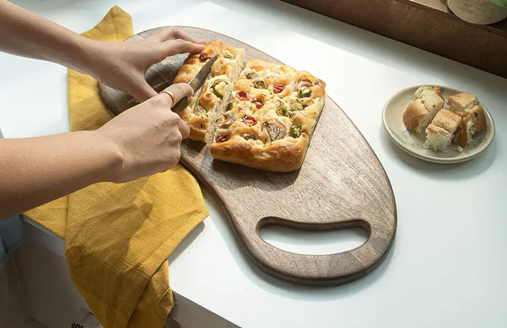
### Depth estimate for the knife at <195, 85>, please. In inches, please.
I'd say 44.7 inches.

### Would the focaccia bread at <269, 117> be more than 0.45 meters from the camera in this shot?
yes

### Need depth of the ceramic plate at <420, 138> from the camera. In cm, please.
Close to 113.1 centimeters.

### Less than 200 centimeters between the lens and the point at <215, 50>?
yes

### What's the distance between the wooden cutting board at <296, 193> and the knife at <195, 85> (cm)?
My estimate is 22.6 centimeters.

